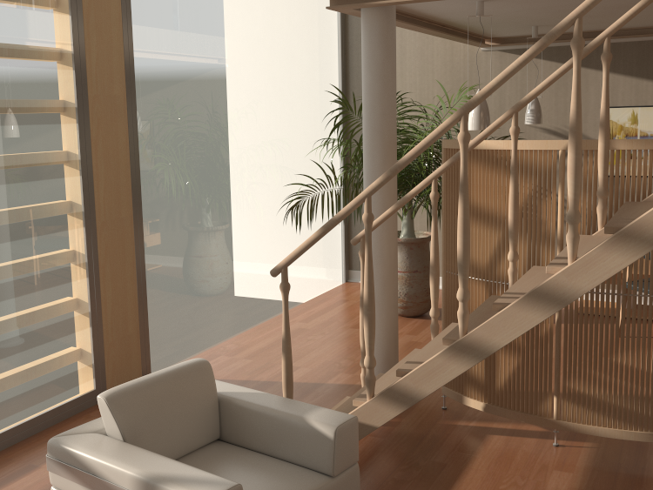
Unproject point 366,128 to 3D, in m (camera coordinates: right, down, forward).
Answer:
(0.23, -0.69, 4.54)

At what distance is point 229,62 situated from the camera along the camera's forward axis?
612 cm

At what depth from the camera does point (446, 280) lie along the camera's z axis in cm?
463

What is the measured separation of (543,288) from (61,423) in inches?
120

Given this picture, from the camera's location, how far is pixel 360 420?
3.48 meters

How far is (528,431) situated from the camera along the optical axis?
445cm

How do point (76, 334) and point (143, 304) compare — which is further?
point (143, 304)

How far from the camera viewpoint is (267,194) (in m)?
6.79

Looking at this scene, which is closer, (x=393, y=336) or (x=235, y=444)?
(x=235, y=444)

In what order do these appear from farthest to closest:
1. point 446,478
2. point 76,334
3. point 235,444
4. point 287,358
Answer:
point 76,334, point 446,478, point 287,358, point 235,444

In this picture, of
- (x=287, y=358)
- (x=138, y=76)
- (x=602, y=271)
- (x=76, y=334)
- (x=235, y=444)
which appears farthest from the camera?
(x=138, y=76)

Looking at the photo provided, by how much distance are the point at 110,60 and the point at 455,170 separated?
2286 millimetres

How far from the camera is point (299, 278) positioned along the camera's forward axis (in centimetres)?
745

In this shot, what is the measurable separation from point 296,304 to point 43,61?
146 inches

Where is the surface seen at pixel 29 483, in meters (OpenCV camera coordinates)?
(-1.50, 1.20, 3.86)

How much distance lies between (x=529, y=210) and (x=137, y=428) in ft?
7.57

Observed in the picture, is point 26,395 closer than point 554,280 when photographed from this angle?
No

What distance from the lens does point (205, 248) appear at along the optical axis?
19.6 ft

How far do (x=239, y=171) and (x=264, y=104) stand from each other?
70cm

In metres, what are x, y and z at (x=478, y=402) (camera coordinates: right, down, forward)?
(0.87, 0.90, 4.50)

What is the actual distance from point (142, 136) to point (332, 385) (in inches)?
83.7

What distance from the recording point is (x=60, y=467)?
296 cm

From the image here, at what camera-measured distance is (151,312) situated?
541cm
